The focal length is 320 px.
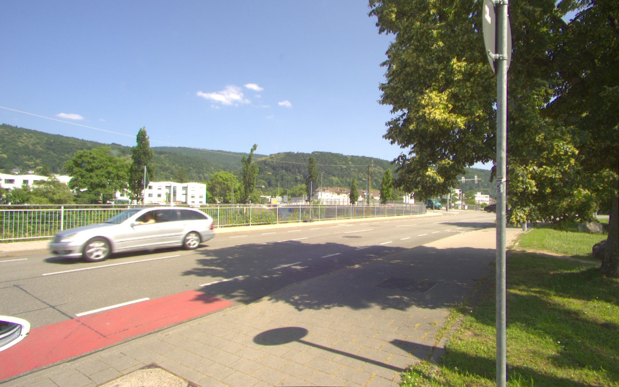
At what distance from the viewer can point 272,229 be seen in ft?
61.7

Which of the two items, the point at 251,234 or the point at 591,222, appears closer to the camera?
the point at 591,222

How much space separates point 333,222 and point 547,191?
20.9m

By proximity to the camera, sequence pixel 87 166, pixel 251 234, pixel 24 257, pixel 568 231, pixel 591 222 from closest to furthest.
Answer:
pixel 591 222
pixel 568 231
pixel 24 257
pixel 251 234
pixel 87 166

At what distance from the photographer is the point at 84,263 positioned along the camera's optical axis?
25.7ft

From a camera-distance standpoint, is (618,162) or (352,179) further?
(352,179)

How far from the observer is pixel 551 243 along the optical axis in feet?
35.2

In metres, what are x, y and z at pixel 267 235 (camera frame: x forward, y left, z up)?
(15.28, 2.06, -1.67)

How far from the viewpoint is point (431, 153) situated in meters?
4.17

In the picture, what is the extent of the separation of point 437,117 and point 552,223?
6.78ft

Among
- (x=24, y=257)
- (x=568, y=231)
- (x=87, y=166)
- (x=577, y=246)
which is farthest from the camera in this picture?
(x=87, y=166)

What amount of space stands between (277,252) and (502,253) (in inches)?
256

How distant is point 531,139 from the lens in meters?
4.14

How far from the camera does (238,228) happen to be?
17.9 meters

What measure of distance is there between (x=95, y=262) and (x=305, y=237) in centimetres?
786

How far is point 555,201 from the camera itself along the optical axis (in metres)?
3.93

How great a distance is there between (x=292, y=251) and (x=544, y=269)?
6426 millimetres

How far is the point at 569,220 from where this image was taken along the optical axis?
3859 millimetres

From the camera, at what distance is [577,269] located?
21.4 ft

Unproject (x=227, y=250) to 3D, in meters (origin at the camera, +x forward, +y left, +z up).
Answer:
(9.91, 2.59, -1.54)

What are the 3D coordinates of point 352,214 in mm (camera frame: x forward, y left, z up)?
(30308, -4070, -1433)

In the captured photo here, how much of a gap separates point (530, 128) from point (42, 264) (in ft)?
34.0
